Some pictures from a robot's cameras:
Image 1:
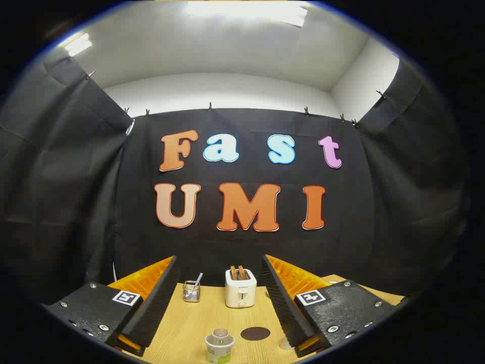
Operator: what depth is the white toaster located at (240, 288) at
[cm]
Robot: Maybe 48.9 cm.
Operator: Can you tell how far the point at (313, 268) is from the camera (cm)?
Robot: That's 78.6 cm.
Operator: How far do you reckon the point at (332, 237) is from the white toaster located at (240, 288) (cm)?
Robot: That's roughly 67.7 cm.
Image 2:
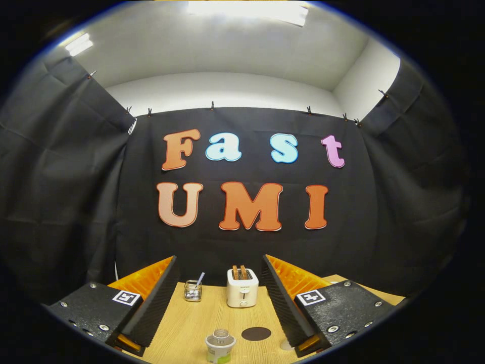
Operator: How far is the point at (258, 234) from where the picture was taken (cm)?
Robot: 81.7 cm from the camera.
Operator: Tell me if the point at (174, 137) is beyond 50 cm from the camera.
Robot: Yes.
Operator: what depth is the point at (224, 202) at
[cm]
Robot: It's about 85.9 cm away.
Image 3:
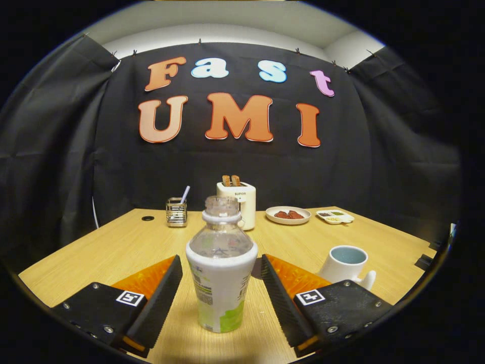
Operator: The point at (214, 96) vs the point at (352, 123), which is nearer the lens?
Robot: Should be the point at (214, 96).
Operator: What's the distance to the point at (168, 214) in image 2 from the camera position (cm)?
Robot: The camera is 83.1 cm from the point at (168, 214) in image 2.
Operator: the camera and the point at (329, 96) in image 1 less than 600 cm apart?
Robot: Yes.
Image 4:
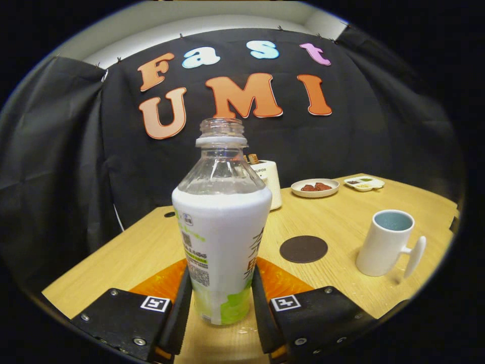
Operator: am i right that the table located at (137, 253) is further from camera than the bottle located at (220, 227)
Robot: Yes.
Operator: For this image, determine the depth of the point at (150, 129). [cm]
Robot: Close to 70.7 cm.
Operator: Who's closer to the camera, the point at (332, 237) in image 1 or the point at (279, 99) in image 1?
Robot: Should be the point at (332, 237) in image 1.
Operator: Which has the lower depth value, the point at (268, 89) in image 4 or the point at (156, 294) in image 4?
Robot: The nearer one is the point at (156, 294) in image 4.
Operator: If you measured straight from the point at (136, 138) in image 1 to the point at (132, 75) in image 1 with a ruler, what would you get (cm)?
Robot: Approximately 232.9 cm.
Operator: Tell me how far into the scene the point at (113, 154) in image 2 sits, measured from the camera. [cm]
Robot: It's about 83.9 cm away.
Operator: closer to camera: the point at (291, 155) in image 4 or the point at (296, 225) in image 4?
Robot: The point at (296, 225) in image 4, by the look of it.
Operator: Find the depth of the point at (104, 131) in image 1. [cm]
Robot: It's 76.2 cm away.
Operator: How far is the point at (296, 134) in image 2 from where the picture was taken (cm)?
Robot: Estimated at 108.3 cm.
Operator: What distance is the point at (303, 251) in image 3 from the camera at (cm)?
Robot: That's 38.0 cm.
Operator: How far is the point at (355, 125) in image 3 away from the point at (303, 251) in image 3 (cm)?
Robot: Estimated: 108.3 cm.
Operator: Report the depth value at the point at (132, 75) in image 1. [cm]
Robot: Close to 186.6 cm.
